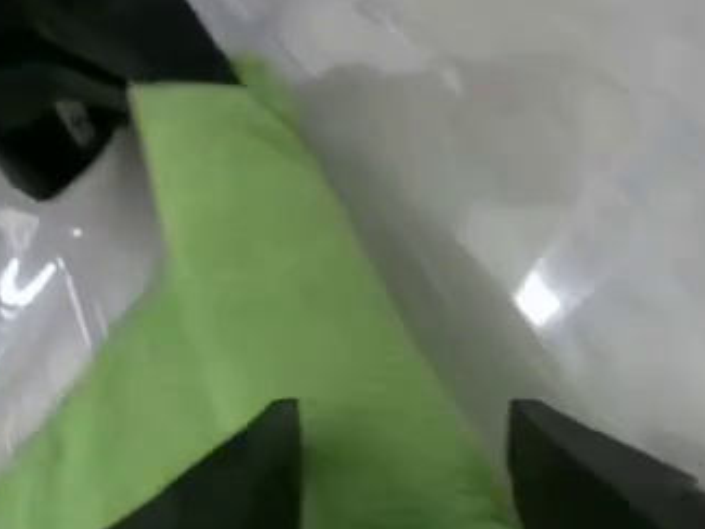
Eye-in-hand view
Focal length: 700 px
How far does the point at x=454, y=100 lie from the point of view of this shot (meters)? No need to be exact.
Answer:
0.18 m
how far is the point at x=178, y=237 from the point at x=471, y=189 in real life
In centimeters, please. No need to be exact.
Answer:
7 cm
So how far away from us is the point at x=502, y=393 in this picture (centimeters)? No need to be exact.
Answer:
14 cm
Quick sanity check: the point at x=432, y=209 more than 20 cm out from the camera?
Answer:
No
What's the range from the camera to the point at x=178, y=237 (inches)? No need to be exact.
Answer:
7 in
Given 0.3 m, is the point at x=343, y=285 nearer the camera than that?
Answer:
Yes
